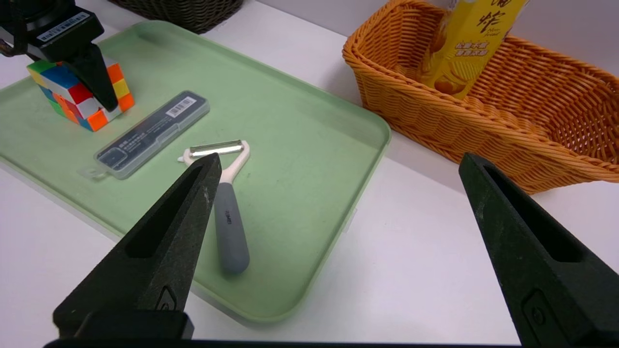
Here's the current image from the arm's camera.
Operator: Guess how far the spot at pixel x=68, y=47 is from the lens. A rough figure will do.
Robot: I'd say 25 cm.
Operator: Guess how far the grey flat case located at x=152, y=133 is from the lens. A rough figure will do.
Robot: I'd say 31 cm.
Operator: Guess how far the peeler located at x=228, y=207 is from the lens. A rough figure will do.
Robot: I'd say 27 cm.
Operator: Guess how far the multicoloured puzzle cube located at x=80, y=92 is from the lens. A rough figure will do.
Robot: I'd say 29 cm.
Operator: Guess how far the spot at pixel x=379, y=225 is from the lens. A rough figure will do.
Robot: I'd say 30 cm.
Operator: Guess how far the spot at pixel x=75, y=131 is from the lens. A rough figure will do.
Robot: I'd say 32 cm.
